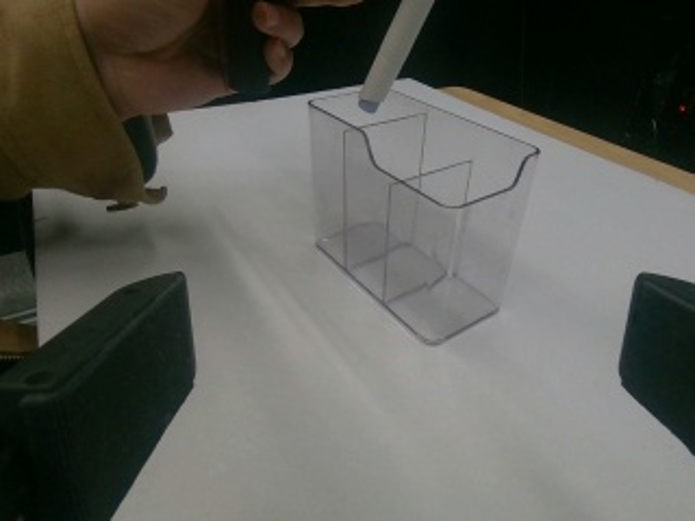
Question: Between the surface at x=687, y=265 and the surface at x=274, y=33, what's the distance? Report lengths in inches. Answer in JSON.
Answer: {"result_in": 12.3}

Question: Between the surface at x=511, y=422 and the surface at x=461, y=37, what's the distance? Report lengths in inches. Answer in JSON.
Answer: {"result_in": 51.2}

Question: Between the surface at x=326, y=365 and the surface at x=329, y=483, what's the distance? Report lengths in inches. Answer in JSON.
Answer: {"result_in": 2.5}

Question: I'd like the distance from the camera to the surface at x=687, y=265. Report lengths in inches. Answer in JSON.
Answer: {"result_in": 12.8}

